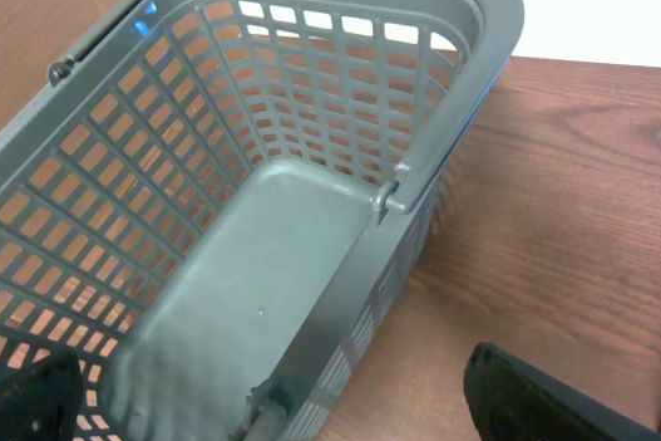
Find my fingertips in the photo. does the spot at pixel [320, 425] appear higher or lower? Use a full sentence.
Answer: In the photo, the spot at pixel [320, 425] appears lower than the fingertips.
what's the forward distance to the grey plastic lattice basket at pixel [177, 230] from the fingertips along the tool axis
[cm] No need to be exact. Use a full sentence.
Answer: Along where the gripper points, the separation between its tips and the grey plastic lattice basket is 33 centimetres.
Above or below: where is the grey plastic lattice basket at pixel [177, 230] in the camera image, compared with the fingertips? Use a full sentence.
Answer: The grey plastic lattice basket at pixel [177, 230] appears above the fingertips in the camera image.
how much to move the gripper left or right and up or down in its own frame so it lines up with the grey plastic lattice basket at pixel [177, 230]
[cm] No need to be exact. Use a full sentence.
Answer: To line the gripper up with the grey plastic lattice basket at pixel [177, 230] in its own frame, it should move 11 centimetres left and 14 centimetres down.
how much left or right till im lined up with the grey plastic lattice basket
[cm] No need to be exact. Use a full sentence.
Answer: The left/right displacement of the grey plastic lattice basket relative to the tool tip is 11 centimetres left.
